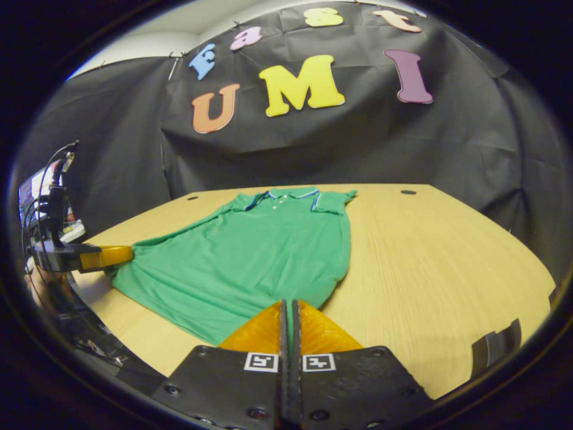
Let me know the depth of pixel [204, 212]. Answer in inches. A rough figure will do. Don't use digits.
twenty-two inches
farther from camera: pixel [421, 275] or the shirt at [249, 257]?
the shirt at [249, 257]
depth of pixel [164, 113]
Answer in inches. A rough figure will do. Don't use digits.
thirty-four inches
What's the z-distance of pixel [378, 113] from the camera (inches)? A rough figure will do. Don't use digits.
twenty-two inches
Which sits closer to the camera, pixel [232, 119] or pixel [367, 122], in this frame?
pixel [367, 122]
